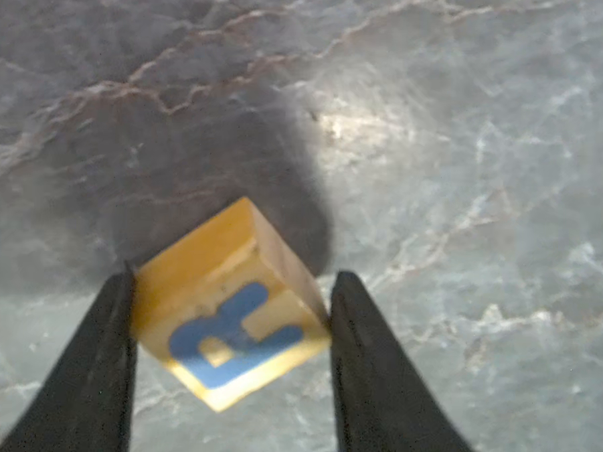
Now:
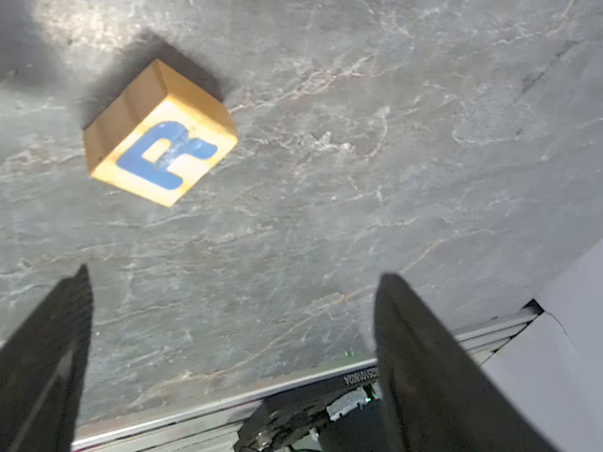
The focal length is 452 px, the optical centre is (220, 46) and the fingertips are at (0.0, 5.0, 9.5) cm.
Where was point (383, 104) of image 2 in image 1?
[574, 244]
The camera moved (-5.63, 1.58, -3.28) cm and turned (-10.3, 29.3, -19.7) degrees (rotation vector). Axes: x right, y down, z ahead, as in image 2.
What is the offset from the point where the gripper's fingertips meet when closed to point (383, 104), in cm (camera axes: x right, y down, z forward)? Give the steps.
Same point in image 1: (574, 244)
Lens distortion: small
With the camera's turn undone = (574, 244) rotated by (10.3, -29.3, 19.7) degrees = (231, 176)
Parallax in x = 231 - 383 = -152 px
Pixels from centre = 231 - 220 = 11 px
Depth = (focal length · move right - pixels from centre · move ahead) / parallax = (452 · (-5.63) - 11 · (-3.28)) / (-152) = (-2544.76 - (-36.08)) / (-152) = -2508.68 / (-152) = 16.5 cm
Right of the camera = (x - centre x) · depth / focal length = (383 - 220) · 16.5 / 452 = 6.0 cm
Down from the camera = (y - centre y) · depth / focal length = (104 - 46) · 16.5 / 452 = 2.1 cm
Offset = (right, down, depth) - fingertips = (6.0, 2.1, 16.5) - (0.0, 5.0, 9.5) = (6.0, -2.9, 7.0) cm
Is that point where the fingertips would close? no
